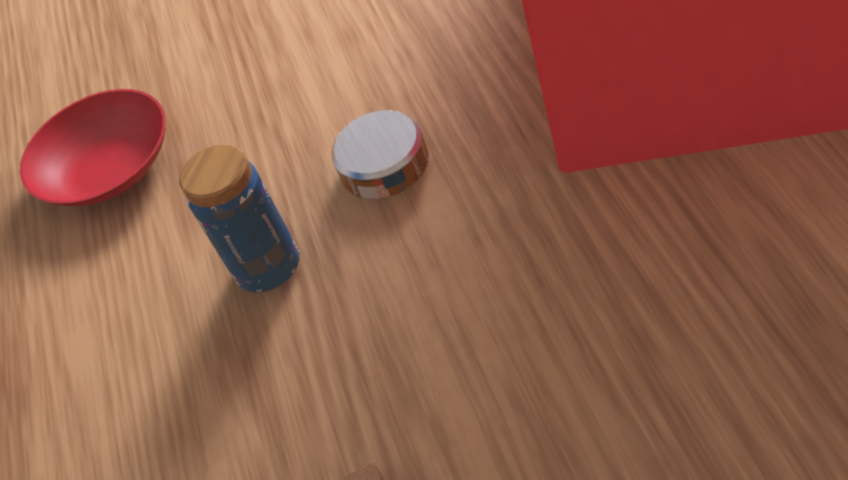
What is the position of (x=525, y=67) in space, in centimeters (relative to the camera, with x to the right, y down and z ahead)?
(9.7, -16.6, 105.4)

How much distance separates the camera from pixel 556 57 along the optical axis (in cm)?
85.5

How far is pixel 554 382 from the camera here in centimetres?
82.7

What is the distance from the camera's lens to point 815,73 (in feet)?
2.84

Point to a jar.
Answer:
(239, 218)

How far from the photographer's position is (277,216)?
91.9cm

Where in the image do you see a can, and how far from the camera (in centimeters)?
[380,154], 97.6 centimeters

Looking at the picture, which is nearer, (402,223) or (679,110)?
(679,110)

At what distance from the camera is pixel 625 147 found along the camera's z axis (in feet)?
3.06

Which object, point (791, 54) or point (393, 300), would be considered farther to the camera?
point (393, 300)

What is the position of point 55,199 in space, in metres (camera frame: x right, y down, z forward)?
(-0.359, -0.039, 1.069)

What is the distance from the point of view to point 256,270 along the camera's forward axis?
3.034ft

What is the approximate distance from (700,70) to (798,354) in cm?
23.4

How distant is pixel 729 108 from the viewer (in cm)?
89.5

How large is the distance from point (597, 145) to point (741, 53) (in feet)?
0.47

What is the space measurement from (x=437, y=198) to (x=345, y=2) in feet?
1.06

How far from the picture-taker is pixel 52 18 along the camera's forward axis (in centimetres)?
131.0

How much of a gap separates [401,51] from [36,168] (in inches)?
15.15

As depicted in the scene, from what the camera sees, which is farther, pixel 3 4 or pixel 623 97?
pixel 3 4
